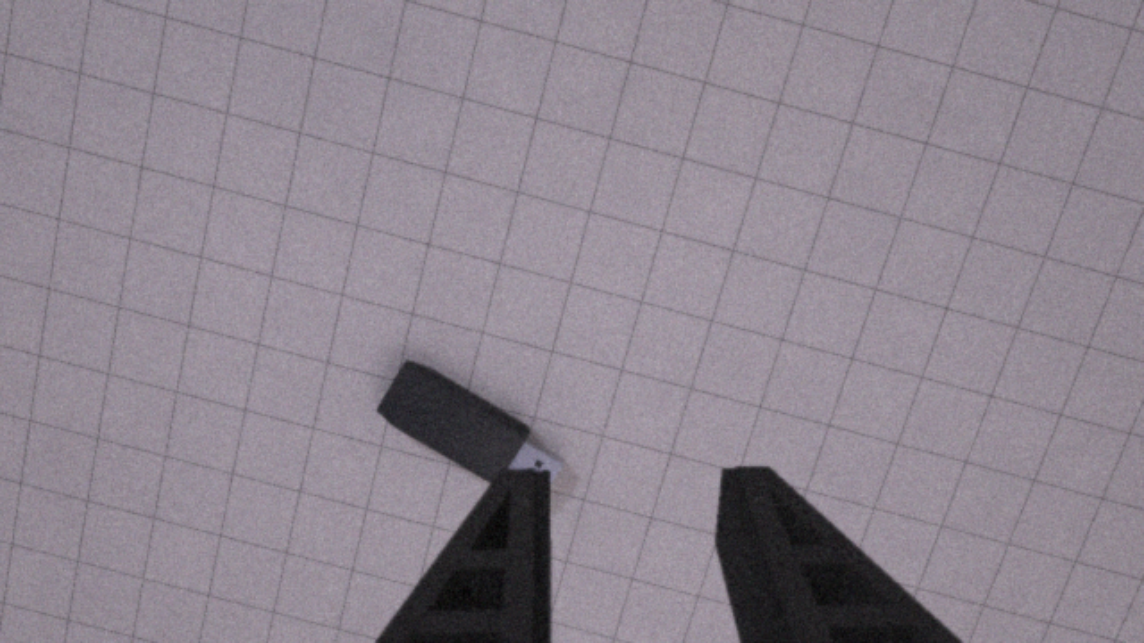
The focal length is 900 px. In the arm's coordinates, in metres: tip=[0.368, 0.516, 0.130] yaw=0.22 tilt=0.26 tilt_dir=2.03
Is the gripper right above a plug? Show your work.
Plug: at (462, 424)
Where the gripper would land: (618, 305)
Offset right in the image ≈ -0.040 m
Offset up in the image ≈ -0.030 m
Image right, in the arm's axes = (cos(yaw), sin(yaw)) = (cos(0.22), sin(0.22)) = (0.976, 0.218)
Image up, in the arm's axes = (-sin(yaw), cos(yaw)) = (-0.218, 0.976)
Move = offset right × image right + offset up × image up = -0.040 × (0.976, 0.218) + (-0.030) × (-0.218, 0.976) = (-0.033, -0.038) m
Target = tip + move = (0.368, 0.516) + (-0.033, -0.038) = (0.335, 0.478) m
Distance to move = √((-0.033)² + (-0.038)²) = 0.050 m
Lined up (within 0.02 m)? 0.050 ≥ 0.02, so no
